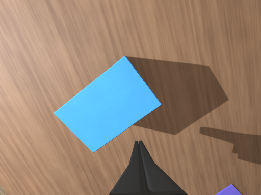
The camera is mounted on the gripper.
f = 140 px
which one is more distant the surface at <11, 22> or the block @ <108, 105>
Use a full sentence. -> Ranking the surface at <11, 22> and the block @ <108, 105> by depth, the farther comes out as the surface at <11, 22>.
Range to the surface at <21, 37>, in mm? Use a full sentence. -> The z-distance from the camera to the surface at <21, 37> is 190 mm.
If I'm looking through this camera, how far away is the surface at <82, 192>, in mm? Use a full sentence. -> Measured from the camera, the surface at <82, 192> is 264 mm away.
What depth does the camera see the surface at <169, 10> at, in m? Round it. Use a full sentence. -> The surface at <169, 10> lies at roughly 0.19 m from the camera.
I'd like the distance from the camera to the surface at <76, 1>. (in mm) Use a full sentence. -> The estimated depth of the surface at <76, 1> from the camera is 181 mm.
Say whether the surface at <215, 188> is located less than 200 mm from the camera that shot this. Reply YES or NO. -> NO
